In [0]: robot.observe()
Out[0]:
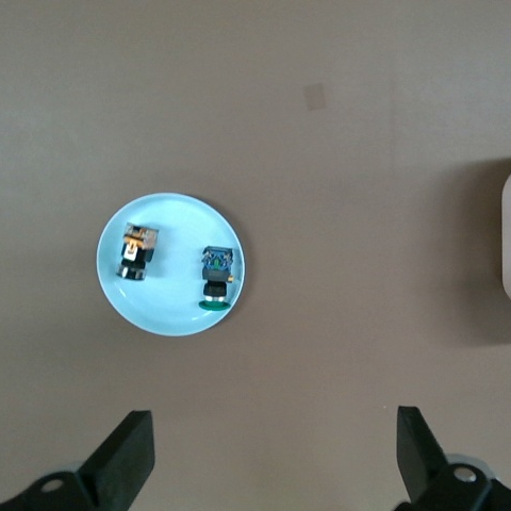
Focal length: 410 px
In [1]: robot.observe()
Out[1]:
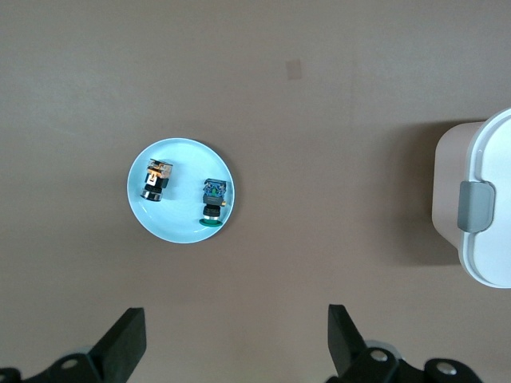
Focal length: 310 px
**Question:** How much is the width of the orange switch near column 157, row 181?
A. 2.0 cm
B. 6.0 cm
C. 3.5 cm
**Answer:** C

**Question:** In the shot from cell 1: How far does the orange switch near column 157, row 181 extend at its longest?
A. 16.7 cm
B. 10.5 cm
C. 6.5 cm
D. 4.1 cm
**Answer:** C

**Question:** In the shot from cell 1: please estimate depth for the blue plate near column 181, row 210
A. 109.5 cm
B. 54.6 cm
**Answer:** B

